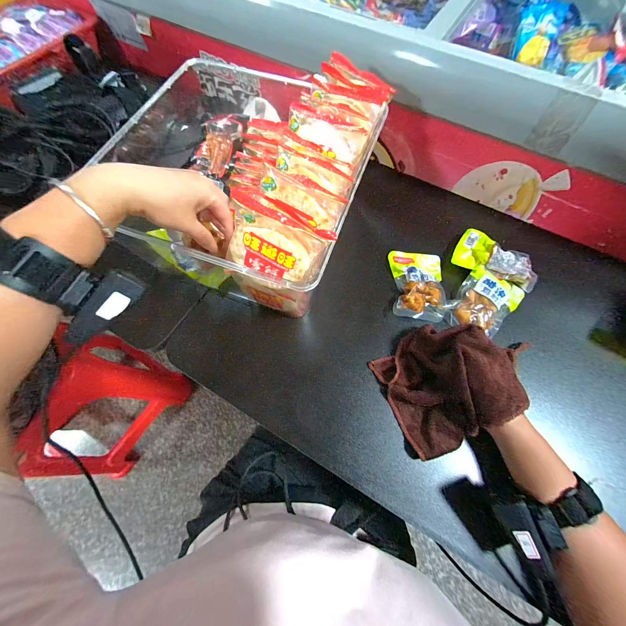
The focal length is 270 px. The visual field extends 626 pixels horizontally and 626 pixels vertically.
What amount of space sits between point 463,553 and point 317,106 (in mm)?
531

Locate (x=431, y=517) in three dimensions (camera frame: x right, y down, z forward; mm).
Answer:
(135, 234, 306)

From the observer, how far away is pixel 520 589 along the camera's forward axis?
27.9cm

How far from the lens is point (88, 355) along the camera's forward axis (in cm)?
69.2

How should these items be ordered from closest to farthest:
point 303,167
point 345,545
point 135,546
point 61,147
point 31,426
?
point 345,545 → point 303,167 → point 61,147 → point 31,426 → point 135,546

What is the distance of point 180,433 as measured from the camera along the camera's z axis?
105.3 centimetres

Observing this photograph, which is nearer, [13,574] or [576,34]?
[13,574]

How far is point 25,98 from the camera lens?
0.525 metres

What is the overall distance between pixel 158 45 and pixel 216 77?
0.156 metres

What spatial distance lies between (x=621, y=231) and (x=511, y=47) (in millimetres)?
441

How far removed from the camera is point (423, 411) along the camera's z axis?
340 mm

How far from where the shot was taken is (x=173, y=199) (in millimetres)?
251

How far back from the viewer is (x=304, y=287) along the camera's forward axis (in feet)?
0.831

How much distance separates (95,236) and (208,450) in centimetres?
102.9

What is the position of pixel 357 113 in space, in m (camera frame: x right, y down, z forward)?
(0.053, -0.238, 0.320)

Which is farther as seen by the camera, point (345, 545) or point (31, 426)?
point (31, 426)

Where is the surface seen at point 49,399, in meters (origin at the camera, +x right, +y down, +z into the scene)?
(-0.619, 0.203, 0.630)

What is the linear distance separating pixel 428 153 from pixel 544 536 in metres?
0.544

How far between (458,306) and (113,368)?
0.888 metres

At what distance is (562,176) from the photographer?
0.393 metres

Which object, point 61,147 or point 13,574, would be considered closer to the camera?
point 13,574

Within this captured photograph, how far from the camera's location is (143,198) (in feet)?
0.759

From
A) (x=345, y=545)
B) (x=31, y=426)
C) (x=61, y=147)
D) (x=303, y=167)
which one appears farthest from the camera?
(x=31, y=426)
